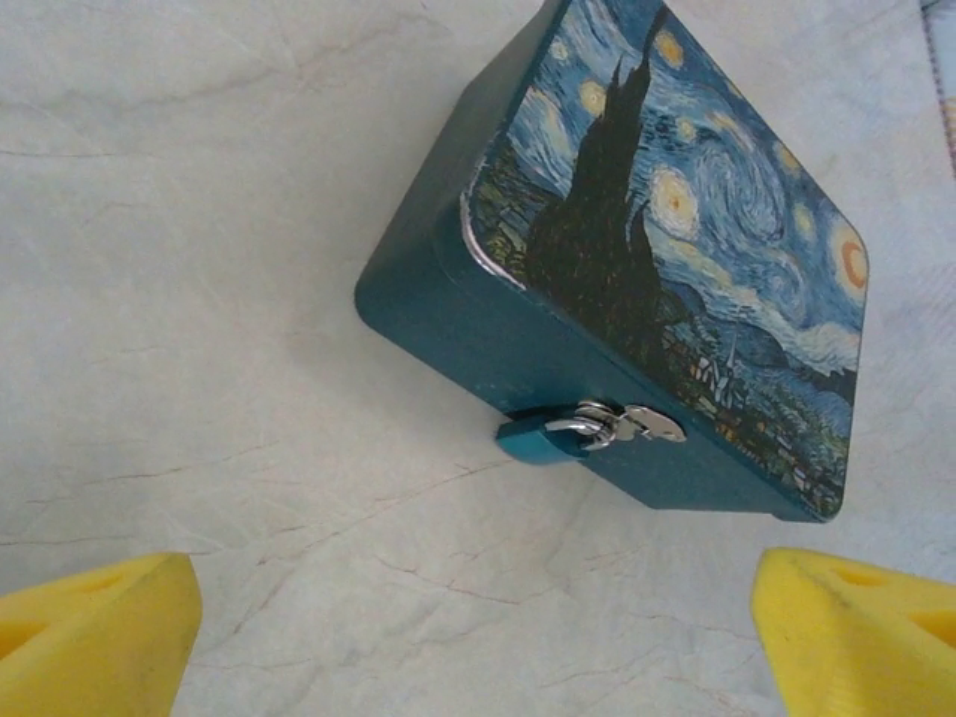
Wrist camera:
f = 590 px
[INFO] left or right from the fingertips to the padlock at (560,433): right
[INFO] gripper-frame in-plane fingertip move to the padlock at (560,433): right: 0.030 m, down: 0.037 m
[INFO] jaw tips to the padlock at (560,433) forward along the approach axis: 0.100 m
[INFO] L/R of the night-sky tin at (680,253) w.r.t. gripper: right
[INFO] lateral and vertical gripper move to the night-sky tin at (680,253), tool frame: right: 0.063 m, up: 0.024 m
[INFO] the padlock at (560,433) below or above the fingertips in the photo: above
